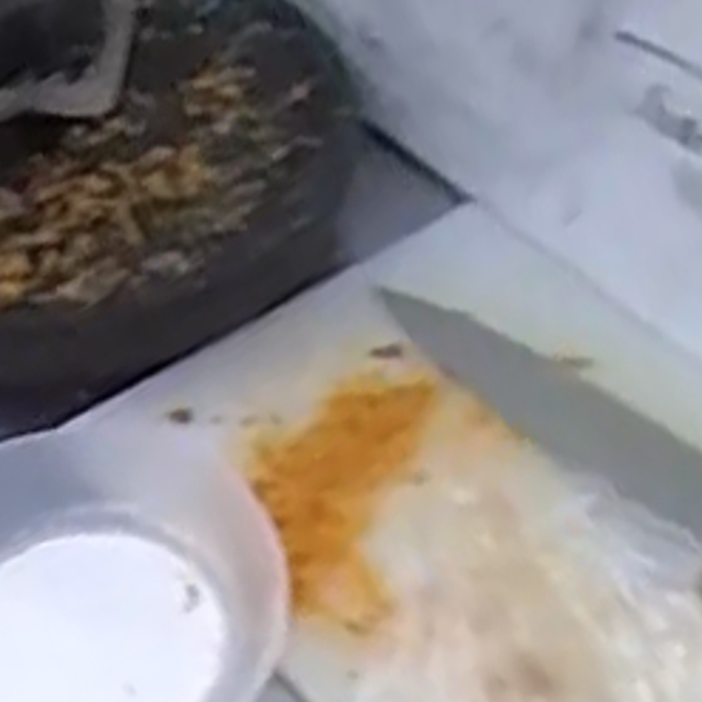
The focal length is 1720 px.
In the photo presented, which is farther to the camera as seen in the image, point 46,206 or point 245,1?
point 245,1

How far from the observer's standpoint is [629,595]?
653mm

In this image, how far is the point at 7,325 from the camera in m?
0.761

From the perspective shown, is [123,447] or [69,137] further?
[69,137]

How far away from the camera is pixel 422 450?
0.747m

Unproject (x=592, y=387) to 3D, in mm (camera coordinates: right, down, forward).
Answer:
(106, 17, 769)

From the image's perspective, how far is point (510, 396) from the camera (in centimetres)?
77.0

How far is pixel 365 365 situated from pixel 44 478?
171 millimetres

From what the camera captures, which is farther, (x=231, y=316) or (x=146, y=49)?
(x=146, y=49)

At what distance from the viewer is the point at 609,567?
658mm

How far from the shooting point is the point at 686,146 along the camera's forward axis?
0.749 metres

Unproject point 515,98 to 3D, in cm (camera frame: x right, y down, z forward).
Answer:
(7.6, -11.7, 82.7)

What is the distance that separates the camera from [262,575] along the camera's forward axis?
0.652m

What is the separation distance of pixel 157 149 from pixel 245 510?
23.4 centimetres

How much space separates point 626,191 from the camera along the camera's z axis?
2.592 ft

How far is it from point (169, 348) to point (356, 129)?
0.136m

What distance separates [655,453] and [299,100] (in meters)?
0.254

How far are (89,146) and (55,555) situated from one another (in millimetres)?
247

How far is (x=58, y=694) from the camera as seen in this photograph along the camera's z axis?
636 mm

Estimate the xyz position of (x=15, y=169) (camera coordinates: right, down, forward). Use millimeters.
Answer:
(-161, -87, 828)

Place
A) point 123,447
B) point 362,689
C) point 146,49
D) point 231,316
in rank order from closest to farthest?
point 362,689
point 123,447
point 231,316
point 146,49

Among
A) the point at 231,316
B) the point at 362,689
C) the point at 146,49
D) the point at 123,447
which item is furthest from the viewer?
the point at 146,49

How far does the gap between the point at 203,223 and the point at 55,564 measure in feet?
0.657
